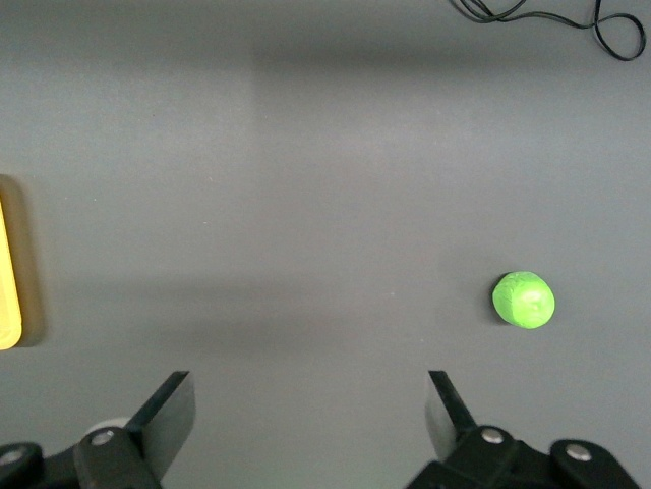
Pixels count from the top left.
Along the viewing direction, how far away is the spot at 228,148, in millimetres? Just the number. 549
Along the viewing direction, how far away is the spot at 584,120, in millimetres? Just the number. 533
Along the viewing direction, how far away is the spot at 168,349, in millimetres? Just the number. 604
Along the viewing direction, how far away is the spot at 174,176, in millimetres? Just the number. 557
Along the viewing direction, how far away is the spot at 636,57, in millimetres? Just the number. 518
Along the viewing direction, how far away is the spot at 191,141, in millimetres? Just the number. 548
